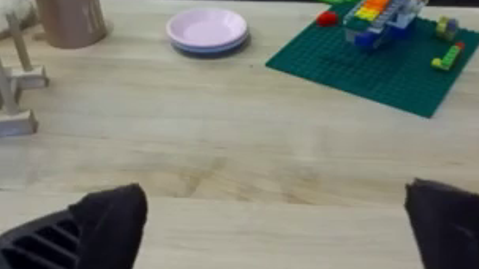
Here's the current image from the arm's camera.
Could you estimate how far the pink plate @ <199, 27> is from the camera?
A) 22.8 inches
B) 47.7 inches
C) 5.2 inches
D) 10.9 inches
A)
